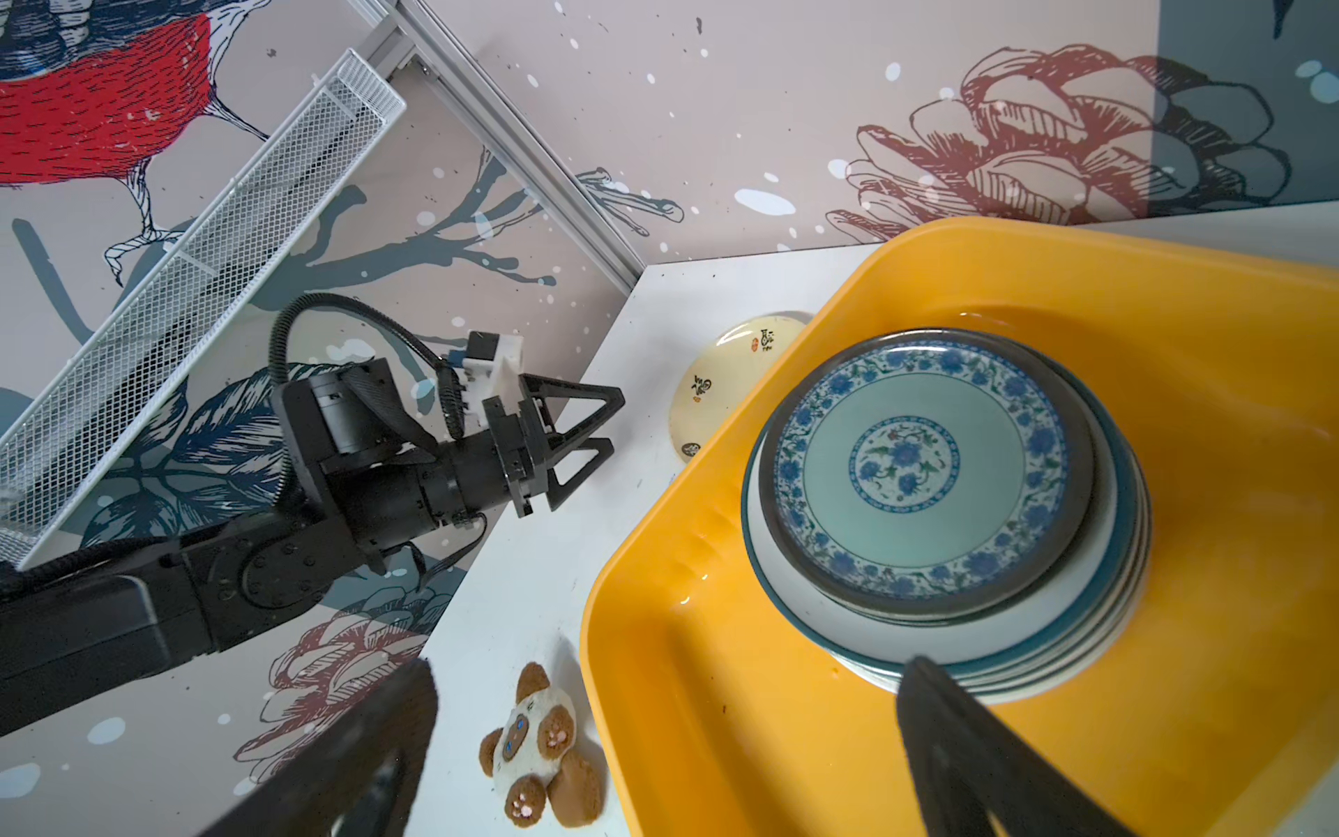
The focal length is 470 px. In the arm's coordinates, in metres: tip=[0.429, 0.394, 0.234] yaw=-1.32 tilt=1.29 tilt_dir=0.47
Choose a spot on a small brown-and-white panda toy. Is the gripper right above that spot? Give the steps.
Small brown-and-white panda toy: pixel (532, 762)
Going straight down, the gripper lands at: (934, 790)
Error right in the picture ≈ -0.252 m
Error up in the picture ≈ 0.029 m
Picture right, in the arm's axes = (cos(yaw), sin(yaw)) = (cos(-1.32), sin(-1.32)) = (0.248, -0.969)
Picture up, in the arm's axes = (-sin(yaw), cos(yaw)) = (0.969, 0.248)
Move = error right × picture right + error up × picture up = -0.252 × (0.248, -0.969) + 0.029 × (0.969, 0.248) = (-0.034, 0.251) m
Goal = tip + move = (0.429, 0.394) + (-0.034, 0.251) = (0.395, 0.645) m
Distance to move = √((-0.034)² + 0.251²) = 0.253 m
Lined up (within 0.02 m)? 0.253 ≥ 0.02, so no
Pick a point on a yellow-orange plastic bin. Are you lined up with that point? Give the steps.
Yellow-orange plastic bin: pixel (750, 739)
Going straight down, the gripper lands at: (934, 790)
Error right in the picture ≈ -0.094 m
Error up in the picture ≈ 0.029 m
Picture right, in the arm's axes = (cos(yaw), sin(yaw)) = (cos(-1.32), sin(-1.32)) = (0.248, -0.969)
Picture up, in the arm's axes = (-sin(yaw), cos(yaw)) = (0.969, 0.248)
Move = error right × picture right + error up × picture up = -0.094 × (0.248, -0.969) + 0.029 × (0.969, 0.248) = (0.005, 0.098) m
Goal = tip + move = (0.429, 0.394) + (0.005, 0.098) = (0.434, 0.492) m
Distance to move = √(0.005² + 0.098²) = 0.098 m
Lined up (within 0.02 m)? 0.098 ≥ 0.02, so no
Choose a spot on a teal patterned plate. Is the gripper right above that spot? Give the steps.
Teal patterned plate: pixel (927, 448)
Going straight down, the gripper lands at: (934, 790)
Error right in the picture ≈ 0.058 m
Error up in the picture ≈ 0.127 m
Picture right, in the arm's axes = (cos(yaw), sin(yaw)) = (cos(-1.32), sin(-1.32)) = (0.248, -0.969)
Picture up, in the arm's axes = (-sin(yaw), cos(yaw)) = (0.969, 0.248)
Move = error right × picture right + error up × picture up = 0.058 × (0.248, -0.969) + 0.127 × (0.969, 0.248) = (0.137, -0.025) m
Goal = tip + move = (0.429, 0.394) + (0.137, -0.025) = (0.566, 0.369) m
Distance to move = √(0.137² + (-0.025)²) = 0.139 m
Lined up (within 0.02 m)? 0.139 ≥ 0.02, so no
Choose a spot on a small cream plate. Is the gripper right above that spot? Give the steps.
Small cream plate: pixel (718, 381)
Going straight down, the gripper lands at: (934, 790)
Error right in the picture ≈ -0.080 m
Error up in the picture ≈ 0.296 m
Picture right, in the arm's axes = (cos(yaw), sin(yaw)) = (cos(-1.32), sin(-1.32)) = (0.248, -0.969)
Picture up, in the arm's axes = (-sin(yaw), cos(yaw)) = (0.969, 0.248)
Move = error right × picture right + error up × picture up = -0.080 × (0.248, -0.969) + 0.296 × (0.969, 0.248) = (0.267, 0.151) m
Goal = tip + move = (0.429, 0.394) + (0.267, 0.151) = (0.696, 0.545) m
Distance to move = √(0.267² + 0.151²) = 0.307 m
Lined up (within 0.02 m)? 0.307 ≥ 0.02, so no
